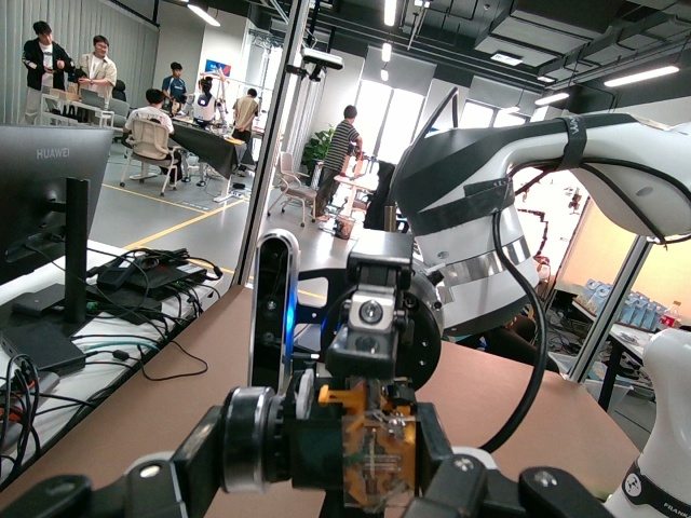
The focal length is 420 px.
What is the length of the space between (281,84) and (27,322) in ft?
2.965

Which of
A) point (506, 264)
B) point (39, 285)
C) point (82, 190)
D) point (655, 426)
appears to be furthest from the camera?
point (39, 285)

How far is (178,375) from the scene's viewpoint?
2.889 ft

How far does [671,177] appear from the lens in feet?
1.384

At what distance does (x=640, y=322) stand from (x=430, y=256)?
2569 millimetres

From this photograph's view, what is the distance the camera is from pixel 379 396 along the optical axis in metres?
0.141

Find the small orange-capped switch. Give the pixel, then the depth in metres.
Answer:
[379, 459], 0.130 metres

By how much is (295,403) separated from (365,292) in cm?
4.9

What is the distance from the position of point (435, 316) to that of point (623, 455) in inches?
41.98

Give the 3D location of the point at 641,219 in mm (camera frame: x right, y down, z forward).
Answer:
(322, -49, 456)

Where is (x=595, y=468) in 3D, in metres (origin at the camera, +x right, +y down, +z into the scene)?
(0.565, 0.470, 0.950)

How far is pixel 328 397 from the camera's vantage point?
140 mm

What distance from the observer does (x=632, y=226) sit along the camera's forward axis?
0.476 meters

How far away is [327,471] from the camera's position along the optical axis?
130mm

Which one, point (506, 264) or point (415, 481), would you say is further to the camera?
point (506, 264)

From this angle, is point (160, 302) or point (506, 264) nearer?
point (506, 264)

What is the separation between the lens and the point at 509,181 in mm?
389

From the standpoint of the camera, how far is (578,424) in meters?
1.124
